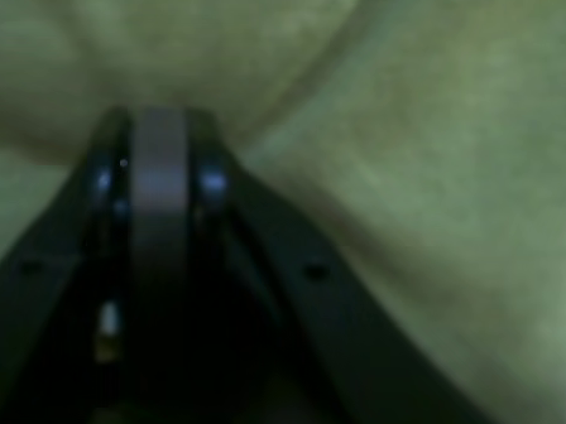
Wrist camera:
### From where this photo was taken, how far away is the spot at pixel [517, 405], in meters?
roughly 0.135 m

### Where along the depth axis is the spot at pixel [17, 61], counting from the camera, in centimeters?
roughly 12.5 cm

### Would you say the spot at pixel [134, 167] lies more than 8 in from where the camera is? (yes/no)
no

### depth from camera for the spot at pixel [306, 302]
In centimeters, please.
roughly 7.8 cm

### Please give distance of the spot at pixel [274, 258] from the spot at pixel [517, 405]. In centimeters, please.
roughly 7.3 cm

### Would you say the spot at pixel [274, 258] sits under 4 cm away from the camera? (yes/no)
no

